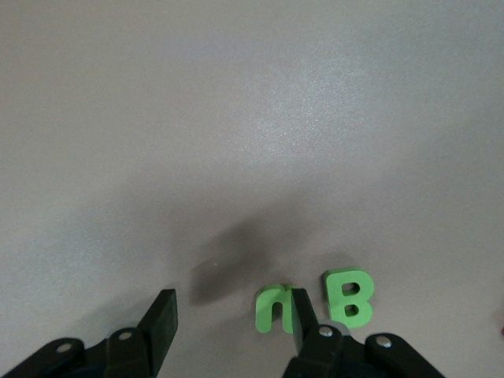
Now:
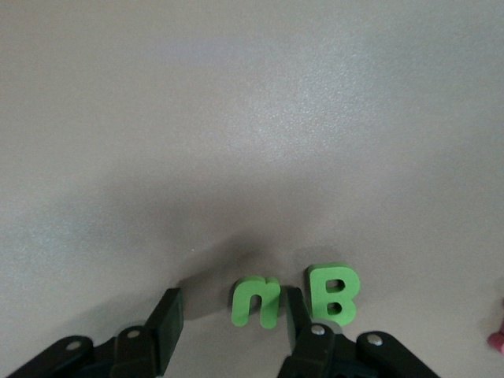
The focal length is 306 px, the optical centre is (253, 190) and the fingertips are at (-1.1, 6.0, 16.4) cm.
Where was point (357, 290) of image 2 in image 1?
[372, 291]
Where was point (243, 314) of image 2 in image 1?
[267, 321]
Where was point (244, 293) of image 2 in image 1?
[266, 301]
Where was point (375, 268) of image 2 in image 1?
[387, 269]
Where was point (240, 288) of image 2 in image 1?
[262, 297]
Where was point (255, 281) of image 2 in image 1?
[275, 289]
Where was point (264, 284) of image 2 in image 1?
[284, 292]
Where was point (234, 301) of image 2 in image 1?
[257, 309]
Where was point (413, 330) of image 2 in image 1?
[429, 326]
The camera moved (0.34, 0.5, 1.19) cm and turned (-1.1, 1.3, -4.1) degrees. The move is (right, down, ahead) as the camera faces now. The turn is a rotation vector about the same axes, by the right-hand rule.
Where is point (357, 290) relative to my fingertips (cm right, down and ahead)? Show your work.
Same point in image 1: (372, 291)
Lens distortion: small
Corrected for the turn = (372, 291) rotated by (1.1, -1.3, 4.1) degrees = (356, 292)
Parallax in y = 292 - 290 = 2 px, too small to triangulate
Depth by eye ≈ 15.1 cm
Right of the camera = (x - centre x) * depth / focal length = (357 - 253) * 15.1 / 306 = 5.1 cm
Down from the camera = (y - centre y) * depth / focal length = (290 - 190) * 15.1 / 306 = 4.9 cm
Offset = (right, down, depth) - fingertips = (5.1, 4.9, 15.1) - (-1.1, 6.0, 16.4) = (6.2, -1.1, -1.3) cm
Would the fingertips close on that exact spot? no
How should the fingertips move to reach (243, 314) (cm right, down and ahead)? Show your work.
Same point in image 1: (267, 321)
Lens distortion: small
Corrected for the turn = (267, 321) rotated by (1.1, -1.3, 4.1) degrees = (251, 314)
Parallax in x = 251 - 243 = 8 px, too small to triangulate
Depth by eye ≈ 15.1 cm
Right of the camera = (x - centre x) * depth / focal length = (243 - 253) * 15.1 / 306 = -0.5 cm
Down from the camera = (y - centre y) * depth / focal length = (314 - 190) * 15.1 / 306 = 6.1 cm
Offset = (right, down, depth) - fingertips = (-0.5, 6.1, 15.1) - (-1.1, 6.0, 16.4) = (0.6, 0.1, -1.3) cm
Would the fingertips close on that exact spot? yes
